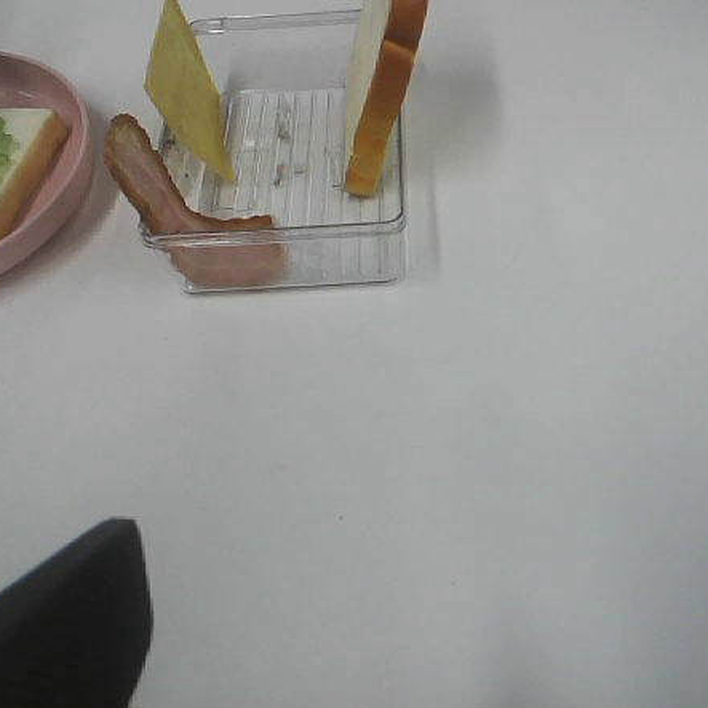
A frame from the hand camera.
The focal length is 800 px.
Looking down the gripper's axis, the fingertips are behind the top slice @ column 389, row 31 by thirty-two centimetres.
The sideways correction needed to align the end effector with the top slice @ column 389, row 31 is one centimetre to the left.
